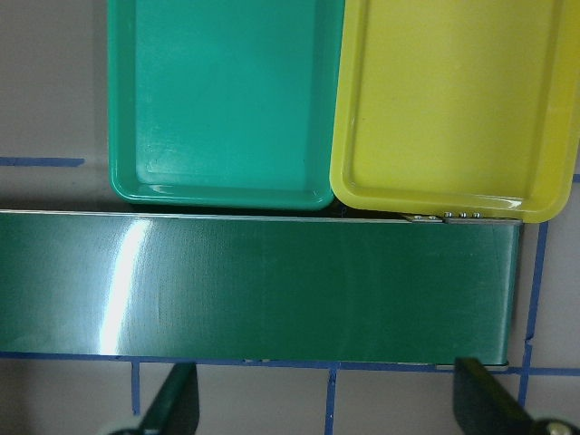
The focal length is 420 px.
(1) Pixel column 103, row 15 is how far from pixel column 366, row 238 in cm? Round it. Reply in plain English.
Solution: The Euclidean distance from pixel column 366, row 238 to pixel column 103, row 15 measures 38 centimetres.
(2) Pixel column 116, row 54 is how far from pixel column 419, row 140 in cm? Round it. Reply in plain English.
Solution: The Euclidean distance from pixel column 419, row 140 to pixel column 116, row 54 measures 34 centimetres.
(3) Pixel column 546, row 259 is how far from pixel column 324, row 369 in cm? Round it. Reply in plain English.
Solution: The Euclidean distance from pixel column 324, row 369 to pixel column 546, row 259 measures 30 centimetres.
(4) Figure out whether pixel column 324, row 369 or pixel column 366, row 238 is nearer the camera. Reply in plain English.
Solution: Between pixel column 366, row 238 and pixel column 324, row 369, the one closer to the camera is pixel column 366, row 238.
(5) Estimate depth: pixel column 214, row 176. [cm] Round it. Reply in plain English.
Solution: The photo places pixel column 214, row 176 at a depth of 49 centimetres.
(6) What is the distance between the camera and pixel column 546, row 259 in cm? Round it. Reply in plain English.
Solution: In this image, the depth of pixel column 546, row 259 is roughly 50 centimetres.
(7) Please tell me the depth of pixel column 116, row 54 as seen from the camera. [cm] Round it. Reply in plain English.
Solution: Looking through the camera, pixel column 116, row 54 is about 45 centimetres away.
